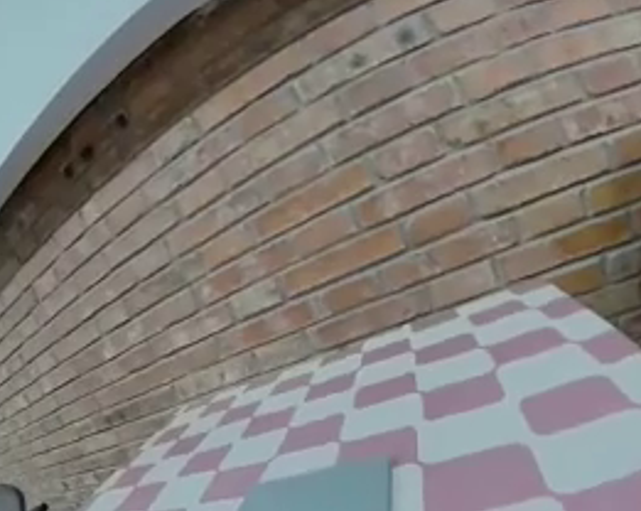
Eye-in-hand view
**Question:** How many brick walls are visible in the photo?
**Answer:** There is one brick wall.

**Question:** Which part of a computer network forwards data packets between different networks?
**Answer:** A router forwards data packets between different networks.

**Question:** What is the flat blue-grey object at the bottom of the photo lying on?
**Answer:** It is on a pink and white checkered surface.

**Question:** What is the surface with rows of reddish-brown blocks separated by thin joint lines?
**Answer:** It is a brick wall.

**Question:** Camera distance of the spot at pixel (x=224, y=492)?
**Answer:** Approx. 13.6 inches.

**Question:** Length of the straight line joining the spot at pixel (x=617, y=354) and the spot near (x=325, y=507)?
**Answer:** Approx. 11.9 inches.

